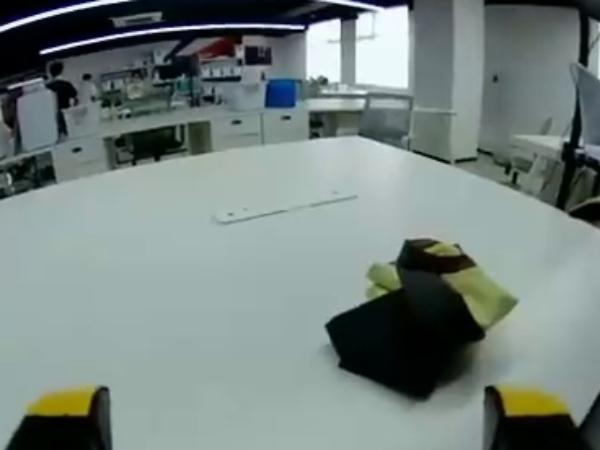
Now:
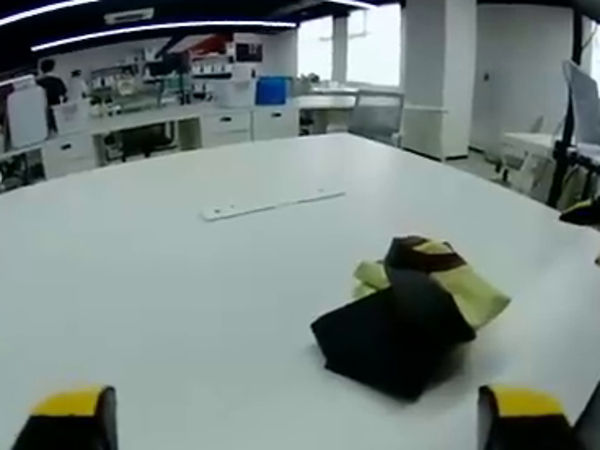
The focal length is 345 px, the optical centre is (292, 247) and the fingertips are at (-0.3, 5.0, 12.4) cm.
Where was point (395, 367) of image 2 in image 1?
[406, 366]
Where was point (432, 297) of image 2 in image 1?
[443, 298]
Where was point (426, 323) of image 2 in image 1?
[436, 323]
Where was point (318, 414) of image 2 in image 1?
[331, 412]
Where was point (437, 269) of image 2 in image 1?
[448, 271]
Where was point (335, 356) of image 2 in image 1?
[348, 355]
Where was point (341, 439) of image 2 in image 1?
[353, 436]
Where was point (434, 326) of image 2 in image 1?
[445, 326]
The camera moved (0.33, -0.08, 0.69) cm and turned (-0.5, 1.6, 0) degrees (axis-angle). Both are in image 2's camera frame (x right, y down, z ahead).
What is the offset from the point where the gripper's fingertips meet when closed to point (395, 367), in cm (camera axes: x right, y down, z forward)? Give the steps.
Same point in image 1: (406, 366)
Lens distortion: too large to triangulate
Estimated depth ≈ 27.3 cm
Right of the camera ≈ 8.8 cm
Down from the camera ≈ 10.2 cm
From the fingertips = (right, down, depth) - fingertips = (8.8, 10.2, 27.3) - (-0.3, 5.0, 12.4) = (9.1, 5.2, 14.9) cm
Between the fingers? no
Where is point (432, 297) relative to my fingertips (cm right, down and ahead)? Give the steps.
Same point in image 1: (443, 298)
Lens distortion: too large to triangulate
Estimated depth ≈ 27.9 cm
Right of the camera ≈ 12.2 cm
Down from the camera ≈ 4.3 cm
From the fingertips = (right, down, depth) - fingertips = (12.2, 4.3, 27.9) - (-0.3, 5.0, 12.4) = (12.5, -0.7, 15.5) cm
Between the fingers? no
